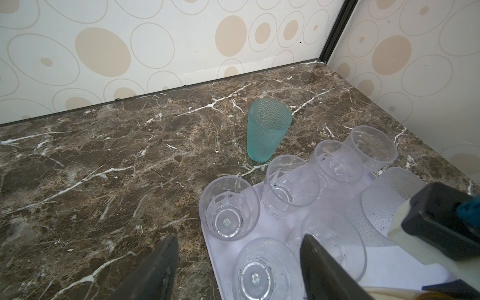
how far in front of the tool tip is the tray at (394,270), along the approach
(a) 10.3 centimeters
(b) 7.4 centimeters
(a) 10.3 centimeters
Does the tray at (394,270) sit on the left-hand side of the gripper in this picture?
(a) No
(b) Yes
(a) No
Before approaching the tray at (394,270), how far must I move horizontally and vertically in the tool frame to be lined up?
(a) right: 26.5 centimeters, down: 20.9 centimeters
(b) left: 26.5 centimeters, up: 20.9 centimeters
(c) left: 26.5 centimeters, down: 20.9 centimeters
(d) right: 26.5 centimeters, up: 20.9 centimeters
(a) right: 26.5 centimeters, down: 20.9 centimeters
